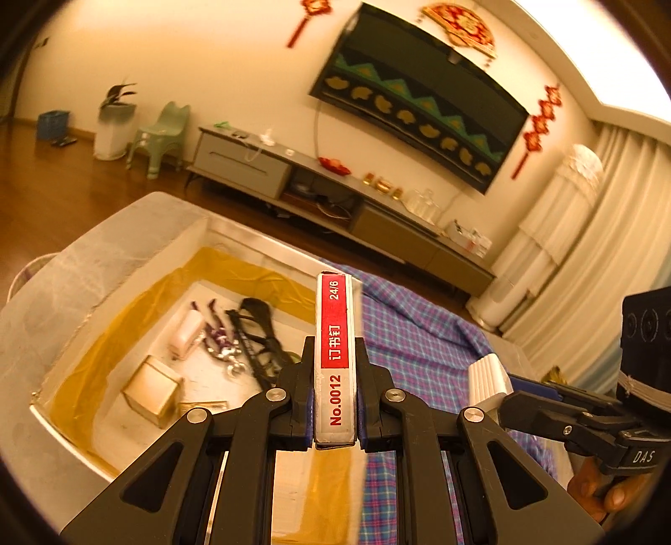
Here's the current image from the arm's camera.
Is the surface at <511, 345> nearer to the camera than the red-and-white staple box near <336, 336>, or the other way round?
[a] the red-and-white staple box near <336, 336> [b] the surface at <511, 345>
[a] the red-and-white staple box near <336, 336>
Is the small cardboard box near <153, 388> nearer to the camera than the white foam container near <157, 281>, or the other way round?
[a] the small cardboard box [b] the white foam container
[a] the small cardboard box
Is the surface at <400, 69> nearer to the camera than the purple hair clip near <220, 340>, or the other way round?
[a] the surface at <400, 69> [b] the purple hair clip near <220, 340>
[b] the purple hair clip near <220, 340>
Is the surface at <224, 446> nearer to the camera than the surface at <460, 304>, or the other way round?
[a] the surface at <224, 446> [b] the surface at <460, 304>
[a] the surface at <224, 446>
